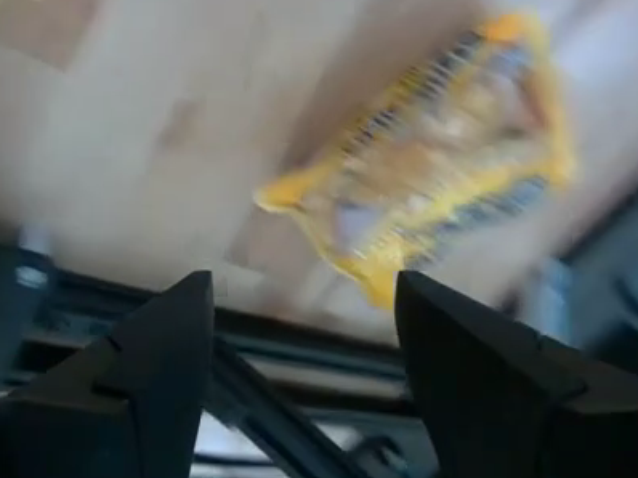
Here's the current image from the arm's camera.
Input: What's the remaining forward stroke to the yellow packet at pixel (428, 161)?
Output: About 4.4 in
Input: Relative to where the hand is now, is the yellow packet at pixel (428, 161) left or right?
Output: Right
